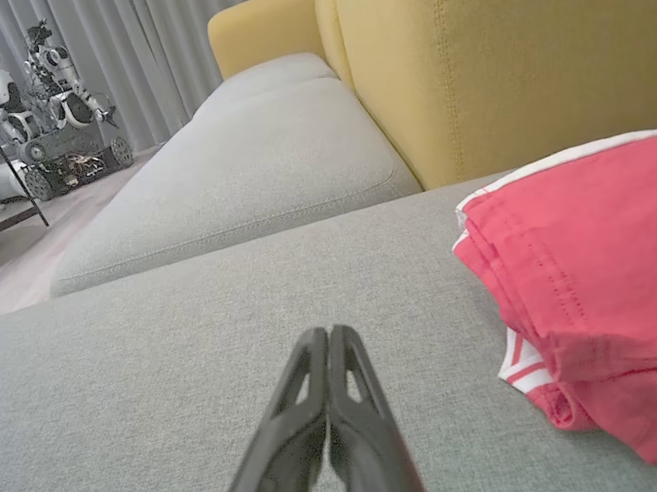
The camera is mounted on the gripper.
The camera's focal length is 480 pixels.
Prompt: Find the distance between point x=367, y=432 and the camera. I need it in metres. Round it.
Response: Roughly 0.07 m.

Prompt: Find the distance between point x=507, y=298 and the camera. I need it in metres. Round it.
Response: Roughly 0.20 m.

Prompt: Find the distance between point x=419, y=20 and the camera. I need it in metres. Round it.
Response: Roughly 0.55 m.

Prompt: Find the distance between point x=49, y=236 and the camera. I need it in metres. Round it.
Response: Roughly 2.28 m.

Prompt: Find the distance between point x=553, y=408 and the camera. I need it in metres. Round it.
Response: Roughly 0.19 m.

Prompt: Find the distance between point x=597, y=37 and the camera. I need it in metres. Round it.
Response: Roughly 0.51 m.

